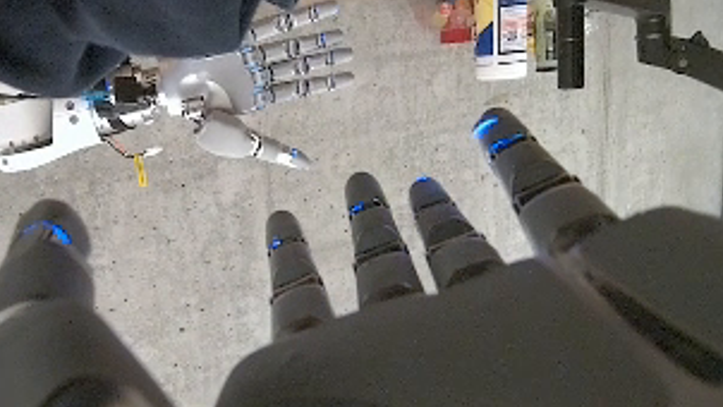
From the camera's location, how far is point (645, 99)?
1.841 metres

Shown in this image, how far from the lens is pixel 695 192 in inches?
83.10

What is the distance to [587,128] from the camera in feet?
5.621

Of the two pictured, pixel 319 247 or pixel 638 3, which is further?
pixel 319 247

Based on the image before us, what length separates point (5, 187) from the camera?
32.99 inches

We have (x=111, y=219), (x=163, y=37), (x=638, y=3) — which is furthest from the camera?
(x=111, y=219)

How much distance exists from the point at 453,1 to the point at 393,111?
266 mm

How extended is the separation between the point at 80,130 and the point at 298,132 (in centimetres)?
66.3

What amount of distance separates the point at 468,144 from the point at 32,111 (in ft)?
3.754

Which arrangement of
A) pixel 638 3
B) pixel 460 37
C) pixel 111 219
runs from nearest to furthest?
pixel 638 3, pixel 111 219, pixel 460 37

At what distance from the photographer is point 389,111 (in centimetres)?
128.8

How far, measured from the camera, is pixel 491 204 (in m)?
1.542

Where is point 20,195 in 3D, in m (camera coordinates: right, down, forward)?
(-0.599, -0.012, 0.853)

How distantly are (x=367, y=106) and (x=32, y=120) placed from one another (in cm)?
84.8

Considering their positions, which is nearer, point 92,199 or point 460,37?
point 92,199

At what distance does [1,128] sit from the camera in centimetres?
47.3

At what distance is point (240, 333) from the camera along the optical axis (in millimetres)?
1157

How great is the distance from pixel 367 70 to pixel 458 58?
0.916 ft

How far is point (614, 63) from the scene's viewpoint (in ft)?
5.648

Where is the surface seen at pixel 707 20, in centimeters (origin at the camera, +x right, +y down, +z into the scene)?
(115.3, -58.0, 196.4)

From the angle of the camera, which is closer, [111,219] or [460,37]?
[111,219]

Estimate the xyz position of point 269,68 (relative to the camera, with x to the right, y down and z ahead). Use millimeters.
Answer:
(-107, -142, 587)

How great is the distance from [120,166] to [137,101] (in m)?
0.473
